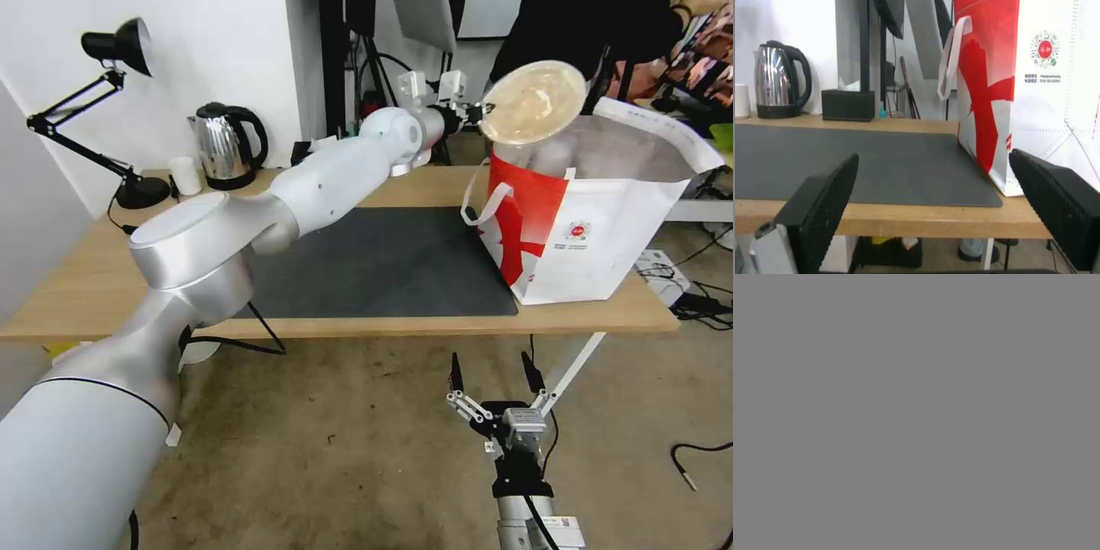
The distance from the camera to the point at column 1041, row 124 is 30.7 centimeters.
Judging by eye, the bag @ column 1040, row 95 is 30.0 centimeters from the camera.
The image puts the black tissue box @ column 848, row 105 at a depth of 79.4 centimeters.
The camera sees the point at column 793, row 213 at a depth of 7.1 centimeters.
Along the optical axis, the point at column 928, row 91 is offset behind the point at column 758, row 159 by 288.8 centimeters.
